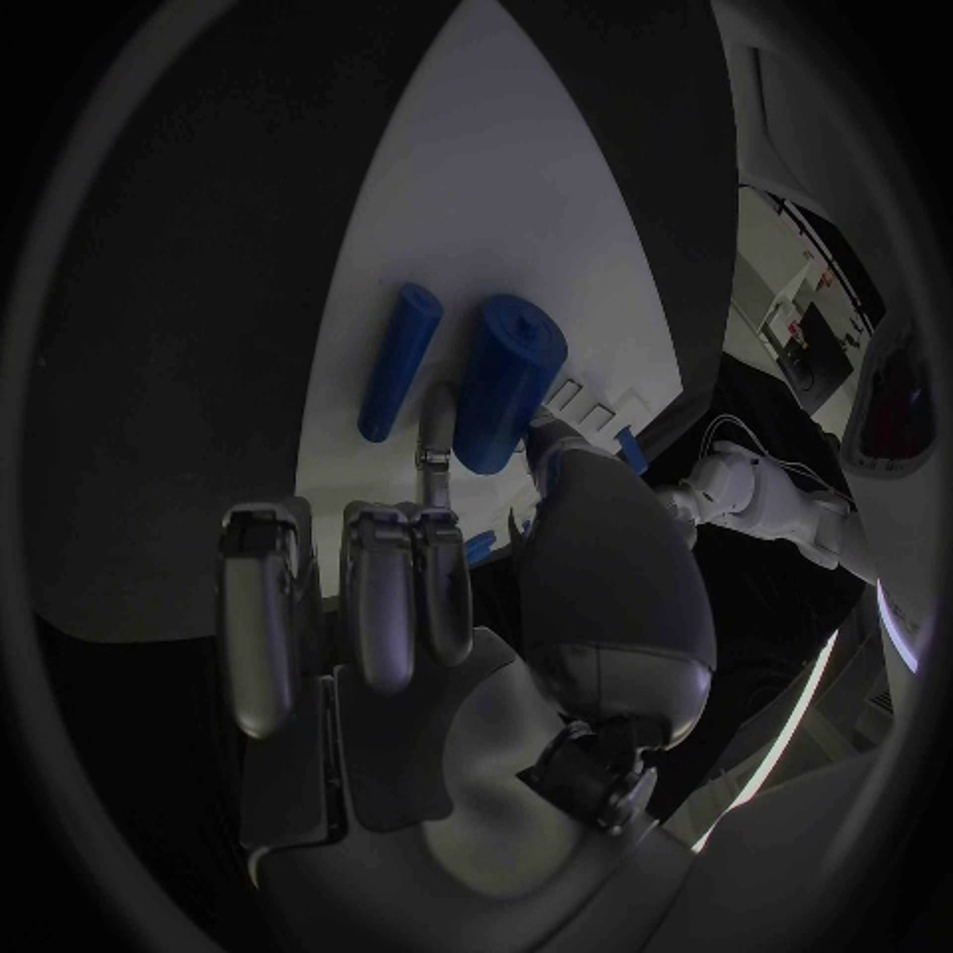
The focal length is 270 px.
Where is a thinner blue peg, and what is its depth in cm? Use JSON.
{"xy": [396, 356], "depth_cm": 7.5}
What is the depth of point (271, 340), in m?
0.07
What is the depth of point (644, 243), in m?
0.09
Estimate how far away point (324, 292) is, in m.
0.07
